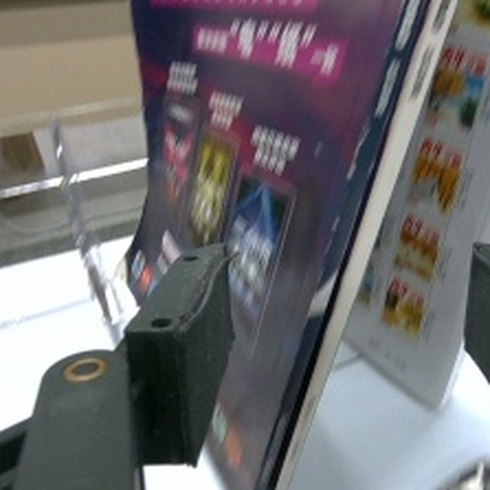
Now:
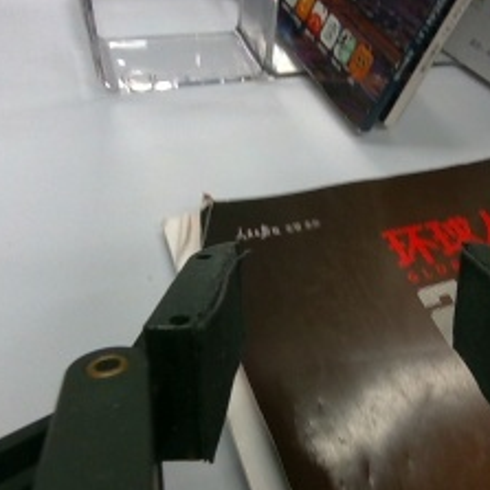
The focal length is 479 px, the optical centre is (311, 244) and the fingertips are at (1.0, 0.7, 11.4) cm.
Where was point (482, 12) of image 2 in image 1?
[371, 318]
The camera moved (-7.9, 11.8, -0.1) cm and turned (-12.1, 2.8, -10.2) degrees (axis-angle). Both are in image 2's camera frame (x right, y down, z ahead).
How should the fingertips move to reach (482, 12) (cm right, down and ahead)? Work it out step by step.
Same point in image 1: (371, 318)
Lens distortion: small
Without the rotation = (371, 318) rotated by (12.1, -2.8, 10.2) degrees = (342, 224)
Disparity in y = 224 - 12 = 212 px
Pixels from centre = 224 - 244 = -20 px
Depth = (focal length * move down - pixels from centre * move ahead) / disparity = (479 * 11.8 - (-20) * (-0.1)) / 212 = (5652.2 - 2) / 212 = 5650.2 / 212 = 26.7 cm
Right of the camera ~ 9.6 cm
Down from the camera ~ -13.1 cm
From the fingertips = (right, down, depth) - fingertips = (9.6, -13.1, 26.7) - (1.0, 0.7, 11.4) = (8.6, -13.8, 15.3) cm
Between the fingers? no
